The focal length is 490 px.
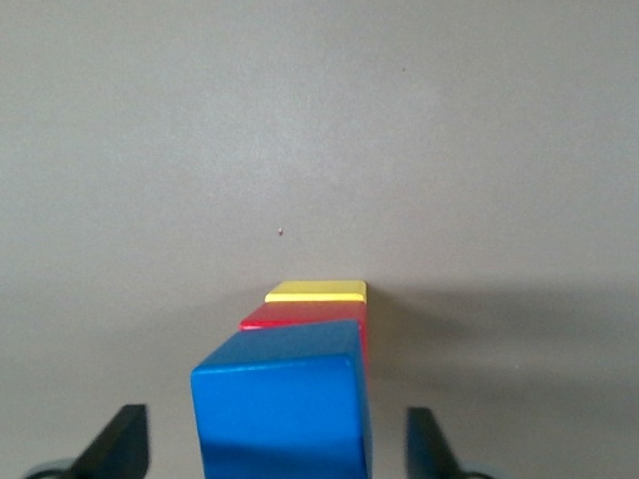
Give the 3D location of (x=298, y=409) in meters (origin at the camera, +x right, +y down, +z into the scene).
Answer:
(-0.006, 0.047, 0.133)

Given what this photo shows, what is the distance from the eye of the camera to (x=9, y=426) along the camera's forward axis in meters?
0.305

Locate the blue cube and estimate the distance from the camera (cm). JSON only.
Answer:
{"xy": [283, 429], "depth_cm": 13.3}

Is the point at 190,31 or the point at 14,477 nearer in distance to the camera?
the point at 190,31

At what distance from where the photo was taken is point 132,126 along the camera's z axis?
11.22 inches

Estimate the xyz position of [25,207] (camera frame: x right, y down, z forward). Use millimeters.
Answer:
(-180, -20, 295)

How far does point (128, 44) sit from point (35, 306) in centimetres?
17.0

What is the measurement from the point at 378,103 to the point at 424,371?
0.153 metres

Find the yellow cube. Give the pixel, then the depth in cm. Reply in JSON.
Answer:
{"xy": [314, 290], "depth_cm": 24.9}

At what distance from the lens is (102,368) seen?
296 mm

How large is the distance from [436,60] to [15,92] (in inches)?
9.80

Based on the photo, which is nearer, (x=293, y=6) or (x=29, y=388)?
(x=293, y=6)

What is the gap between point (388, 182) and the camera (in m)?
0.272

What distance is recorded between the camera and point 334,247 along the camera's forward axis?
10.89 inches

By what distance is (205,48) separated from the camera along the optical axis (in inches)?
10.94

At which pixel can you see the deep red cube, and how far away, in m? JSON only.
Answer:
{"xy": [293, 316], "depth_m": 0.192}

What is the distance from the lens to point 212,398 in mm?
135

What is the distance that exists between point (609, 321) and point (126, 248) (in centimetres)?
27.8

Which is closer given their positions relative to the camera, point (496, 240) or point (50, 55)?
point (496, 240)

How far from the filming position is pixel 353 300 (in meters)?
0.224
